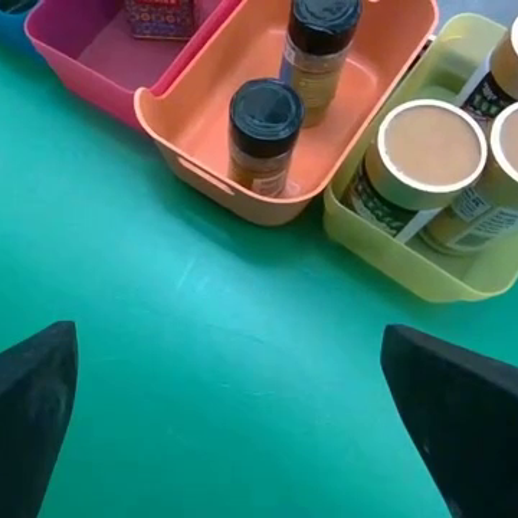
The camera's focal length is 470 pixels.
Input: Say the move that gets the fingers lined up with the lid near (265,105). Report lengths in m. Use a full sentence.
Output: In the wrist camera view, aligning the jaws with the lid near (265,105) takes a move of 0.033 metres to the right and 0.046 metres up.
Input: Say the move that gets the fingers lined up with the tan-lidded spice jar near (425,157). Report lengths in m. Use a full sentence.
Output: In the wrist camera view, aligning the jaws with the tan-lidded spice jar near (425,157) takes a move of 0.116 metres to the right and 0.020 metres up.
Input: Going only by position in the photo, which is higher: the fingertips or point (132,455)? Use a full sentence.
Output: The fingertips are higher in the photo.
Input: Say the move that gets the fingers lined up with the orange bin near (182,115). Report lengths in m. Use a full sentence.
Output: In the wrist camera view, aligning the jaws with the orange bin near (182,115) takes a move of 0.019 metres to the left and 0.035 metres up.
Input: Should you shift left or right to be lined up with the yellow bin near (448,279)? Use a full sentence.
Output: To line up with the yellow bin near (448,279), the gripper must shift right.
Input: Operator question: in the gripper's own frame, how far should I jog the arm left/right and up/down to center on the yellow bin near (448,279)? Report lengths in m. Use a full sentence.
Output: In gripper coordinates, pointing the fingers straight at the yellow bin near (448,279) calls for a shift of 0.147 metres to the right and 0.054 metres down.
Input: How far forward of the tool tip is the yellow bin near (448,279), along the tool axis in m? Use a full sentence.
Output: Measured along the approach axis, the fingertips are short of the yellow bin near (448,279) by 0.166 metres.
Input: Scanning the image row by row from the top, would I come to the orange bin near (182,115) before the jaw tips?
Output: Yes.
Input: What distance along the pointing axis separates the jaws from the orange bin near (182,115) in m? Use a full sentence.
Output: Measured along the approach axis, the fingertips are short of the orange bin near (182,115) by 0.292 metres.
